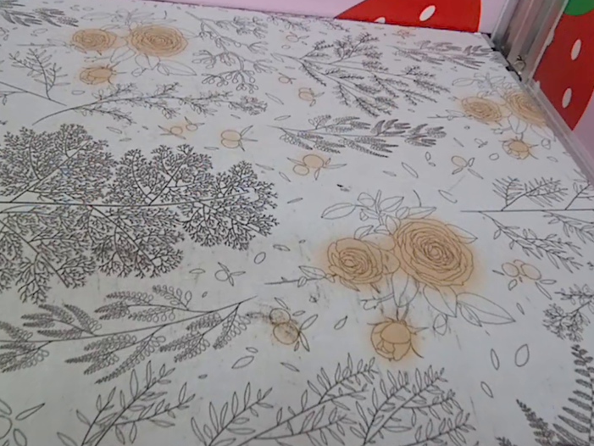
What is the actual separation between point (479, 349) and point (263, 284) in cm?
9.4

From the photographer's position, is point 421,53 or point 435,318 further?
point 421,53

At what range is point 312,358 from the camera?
0.758 feet

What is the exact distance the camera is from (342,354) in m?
0.234

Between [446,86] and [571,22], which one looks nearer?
[446,86]

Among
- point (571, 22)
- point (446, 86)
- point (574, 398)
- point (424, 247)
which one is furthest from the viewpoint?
point (571, 22)

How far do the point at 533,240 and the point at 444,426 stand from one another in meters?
0.121

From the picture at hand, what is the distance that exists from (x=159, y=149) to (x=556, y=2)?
1.181 ft

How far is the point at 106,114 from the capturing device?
1.007ft

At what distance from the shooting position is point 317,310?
24.6 centimetres

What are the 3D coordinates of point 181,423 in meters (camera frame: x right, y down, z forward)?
(-0.041, 0.064, 0.204)

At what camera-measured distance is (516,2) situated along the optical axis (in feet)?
1.585

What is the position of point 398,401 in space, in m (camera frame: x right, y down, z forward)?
(0.038, 0.061, 0.226)

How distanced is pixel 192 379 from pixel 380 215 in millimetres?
126

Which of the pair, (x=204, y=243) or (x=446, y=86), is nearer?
(x=204, y=243)

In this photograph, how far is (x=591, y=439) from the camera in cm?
23.1

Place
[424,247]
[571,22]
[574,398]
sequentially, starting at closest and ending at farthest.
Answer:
[574,398]
[424,247]
[571,22]

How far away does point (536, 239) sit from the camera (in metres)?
0.304

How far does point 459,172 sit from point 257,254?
0.138 meters

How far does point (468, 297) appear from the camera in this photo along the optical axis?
10.57 inches

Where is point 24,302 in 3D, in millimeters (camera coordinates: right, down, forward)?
(-107, 28, 222)

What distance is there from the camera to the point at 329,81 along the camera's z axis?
373mm

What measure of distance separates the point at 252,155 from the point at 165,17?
15.2 centimetres
